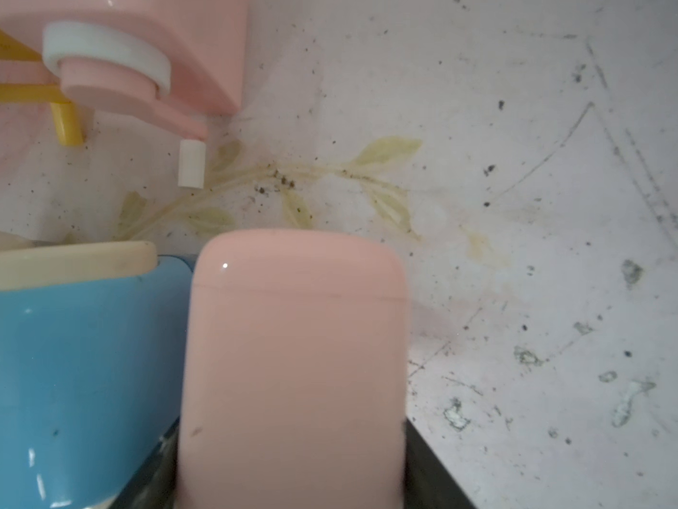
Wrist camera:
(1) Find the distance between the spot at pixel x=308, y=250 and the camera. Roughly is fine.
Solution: 3 inches or so.
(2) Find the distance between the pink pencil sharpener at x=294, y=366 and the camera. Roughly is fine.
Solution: 3 inches or so.
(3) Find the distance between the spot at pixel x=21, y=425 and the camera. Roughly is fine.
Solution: 3 inches or so.
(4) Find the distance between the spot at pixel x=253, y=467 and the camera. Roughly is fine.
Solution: 3 inches or so.
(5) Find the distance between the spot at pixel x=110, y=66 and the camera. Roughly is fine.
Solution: 3 inches or so.
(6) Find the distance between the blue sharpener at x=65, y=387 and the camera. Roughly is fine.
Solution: 3 inches or so.
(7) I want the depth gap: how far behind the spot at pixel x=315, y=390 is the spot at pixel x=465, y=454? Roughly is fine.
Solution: Roughly 3 inches.
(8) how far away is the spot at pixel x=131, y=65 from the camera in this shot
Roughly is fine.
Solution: Depth: 3 inches.
